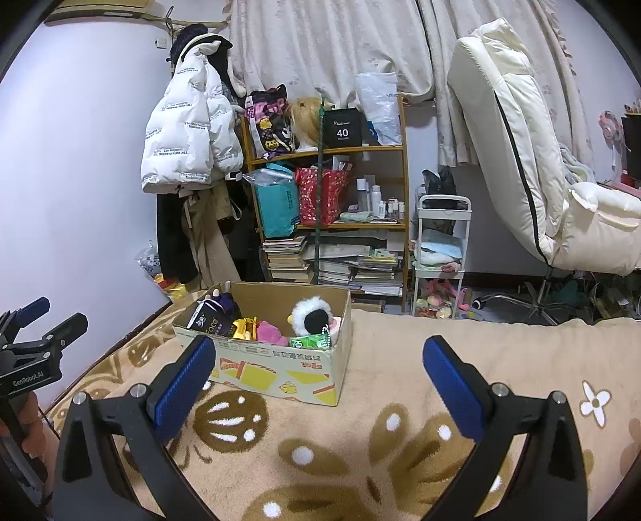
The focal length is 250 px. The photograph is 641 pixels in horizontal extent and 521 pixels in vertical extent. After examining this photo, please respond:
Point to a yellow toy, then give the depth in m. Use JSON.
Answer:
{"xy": [244, 327], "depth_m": 0.364}

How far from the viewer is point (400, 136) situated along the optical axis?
829 mm

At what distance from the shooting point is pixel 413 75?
2.610 feet

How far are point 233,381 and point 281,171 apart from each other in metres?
0.889

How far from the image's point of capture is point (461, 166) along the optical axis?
0.987 metres

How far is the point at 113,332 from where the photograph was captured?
0.928m

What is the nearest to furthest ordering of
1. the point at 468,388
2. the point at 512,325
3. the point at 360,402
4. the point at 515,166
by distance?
the point at 468,388 < the point at 360,402 < the point at 512,325 < the point at 515,166

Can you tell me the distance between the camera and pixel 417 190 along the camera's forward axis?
3.350 feet

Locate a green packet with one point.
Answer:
(313, 342)

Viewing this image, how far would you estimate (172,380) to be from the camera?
0.222ft

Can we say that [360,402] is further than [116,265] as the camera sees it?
No

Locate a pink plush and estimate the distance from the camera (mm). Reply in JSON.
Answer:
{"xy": [271, 333], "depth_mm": 395}

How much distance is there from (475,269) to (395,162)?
74.7cm

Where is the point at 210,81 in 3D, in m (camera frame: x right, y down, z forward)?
(-0.490, -0.826, 0.796)

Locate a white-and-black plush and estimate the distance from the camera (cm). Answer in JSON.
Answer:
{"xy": [315, 317], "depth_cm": 34.5}

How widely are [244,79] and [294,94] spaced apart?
1.019ft

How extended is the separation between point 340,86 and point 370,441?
3.915 feet

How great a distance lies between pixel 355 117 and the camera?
33.81 inches

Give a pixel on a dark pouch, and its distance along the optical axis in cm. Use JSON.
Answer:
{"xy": [210, 321], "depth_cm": 32.1}

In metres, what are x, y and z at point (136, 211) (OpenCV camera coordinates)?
(-0.974, -0.289, 1.023)

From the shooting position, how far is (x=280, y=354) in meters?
0.271

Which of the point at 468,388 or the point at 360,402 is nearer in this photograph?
the point at 468,388
